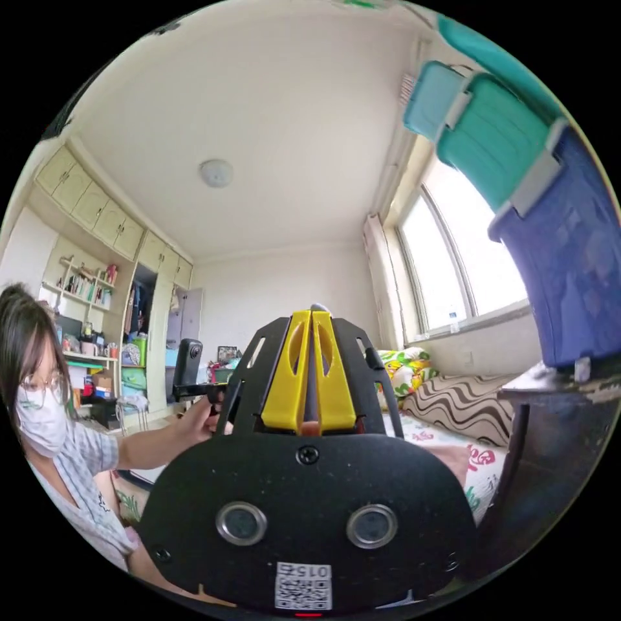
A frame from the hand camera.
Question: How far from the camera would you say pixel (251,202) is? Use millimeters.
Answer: 2249 mm.

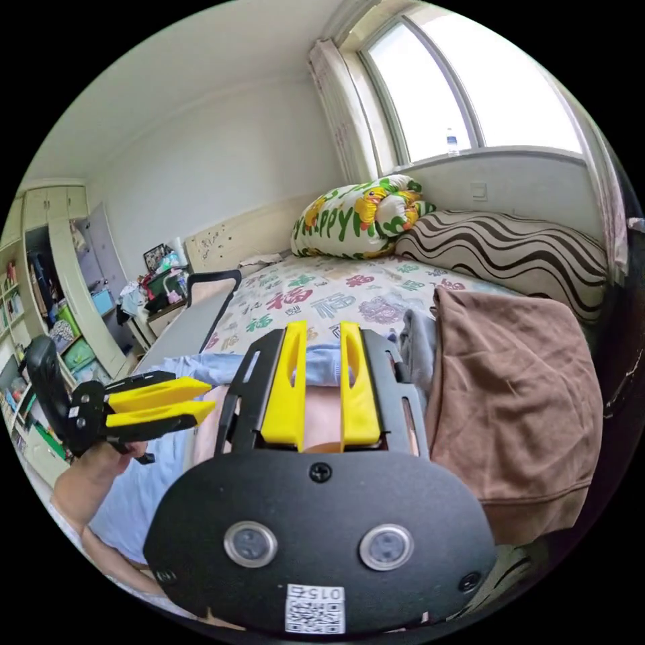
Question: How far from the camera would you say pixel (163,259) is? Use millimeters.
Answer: 1663 mm.

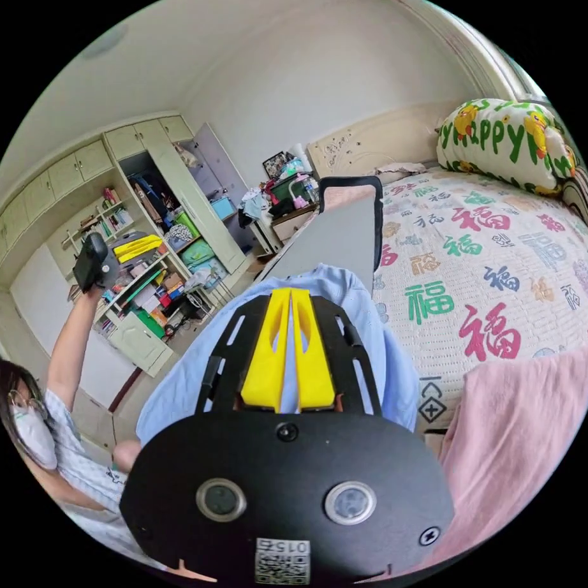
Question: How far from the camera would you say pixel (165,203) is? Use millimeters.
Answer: 2014 mm.

